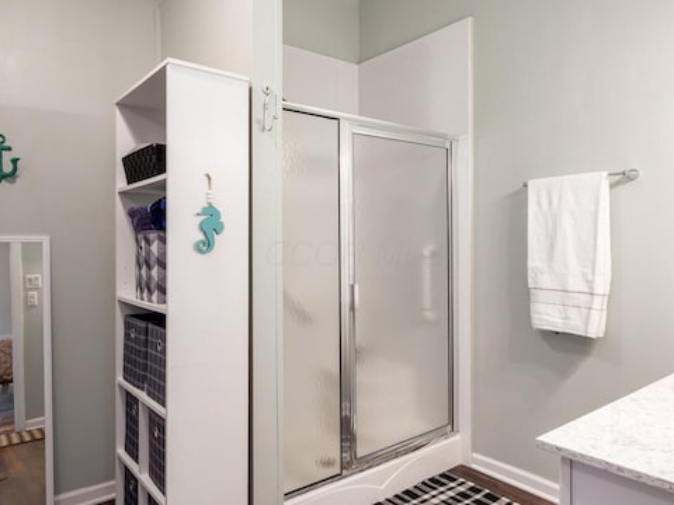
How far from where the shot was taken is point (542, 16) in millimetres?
2309

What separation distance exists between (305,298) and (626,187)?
1440 mm

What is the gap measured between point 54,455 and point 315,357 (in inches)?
50.9

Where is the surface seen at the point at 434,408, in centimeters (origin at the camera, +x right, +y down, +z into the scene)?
(52, 84, 261)

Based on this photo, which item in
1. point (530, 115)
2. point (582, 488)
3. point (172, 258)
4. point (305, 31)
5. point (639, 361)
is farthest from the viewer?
point (305, 31)

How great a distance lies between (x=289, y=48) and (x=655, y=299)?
7.77ft

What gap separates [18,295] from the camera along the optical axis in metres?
2.17

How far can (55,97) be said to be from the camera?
229 cm

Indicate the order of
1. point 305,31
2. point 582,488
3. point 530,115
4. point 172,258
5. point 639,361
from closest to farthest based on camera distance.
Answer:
point 582,488 < point 172,258 < point 639,361 < point 530,115 < point 305,31

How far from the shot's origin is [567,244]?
2.11 metres

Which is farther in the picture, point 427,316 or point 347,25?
point 347,25

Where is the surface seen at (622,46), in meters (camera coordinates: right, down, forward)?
(1.21, -0.87, 2.03)

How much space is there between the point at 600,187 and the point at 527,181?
14.6 inches

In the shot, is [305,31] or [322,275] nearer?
[322,275]

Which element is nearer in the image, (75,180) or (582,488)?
(582,488)

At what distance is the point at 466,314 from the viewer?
2656mm

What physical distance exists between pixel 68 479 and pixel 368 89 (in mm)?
2744

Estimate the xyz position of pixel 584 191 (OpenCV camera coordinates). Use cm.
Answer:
(106, -26, 207)

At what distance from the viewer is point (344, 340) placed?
7.32 ft

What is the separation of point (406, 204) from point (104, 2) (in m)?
1.75

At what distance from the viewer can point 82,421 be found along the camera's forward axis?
237 cm

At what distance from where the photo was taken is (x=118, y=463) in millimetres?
2153

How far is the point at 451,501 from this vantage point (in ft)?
7.52
